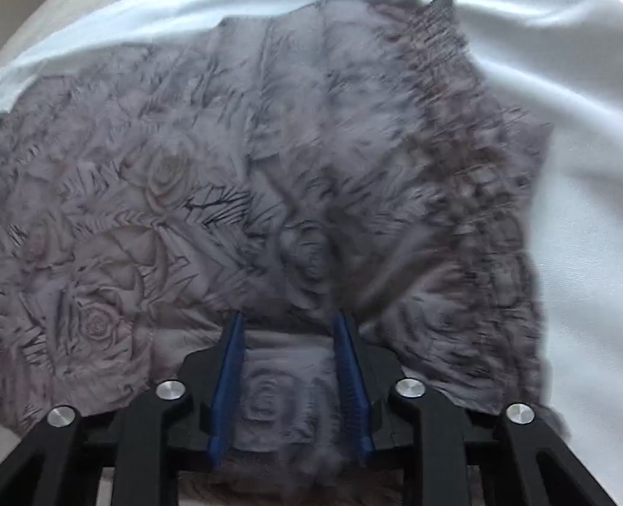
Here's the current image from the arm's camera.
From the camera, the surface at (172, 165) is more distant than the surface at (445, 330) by 0.059 m.
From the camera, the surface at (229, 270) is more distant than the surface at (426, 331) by 0.027 m.
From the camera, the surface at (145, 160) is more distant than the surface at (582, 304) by 0.056 m.
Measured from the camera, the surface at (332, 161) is 0.144 m away.
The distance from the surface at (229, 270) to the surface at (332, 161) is 0.059 m.
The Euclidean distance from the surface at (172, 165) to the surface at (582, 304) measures 0.195 m.
